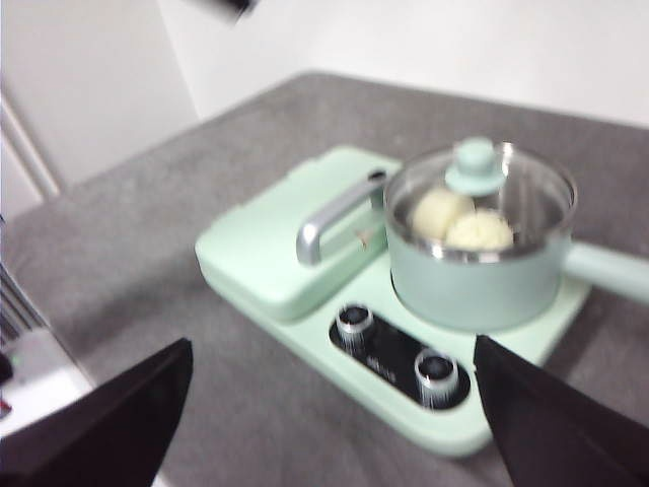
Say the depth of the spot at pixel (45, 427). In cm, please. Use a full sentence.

The estimated depth of the spot at pixel (45, 427) from the camera is 7.9 centimetres.

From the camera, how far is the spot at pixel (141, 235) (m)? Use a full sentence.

The range from the camera to the spot at pixel (141, 235) is 0.685 metres.

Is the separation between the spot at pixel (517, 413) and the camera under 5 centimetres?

nope

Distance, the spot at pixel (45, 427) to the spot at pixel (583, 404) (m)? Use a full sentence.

Between the spot at pixel (45, 427) and the spot at pixel (583, 404), the distance is 0.097 metres.

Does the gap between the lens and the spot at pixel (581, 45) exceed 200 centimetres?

nope

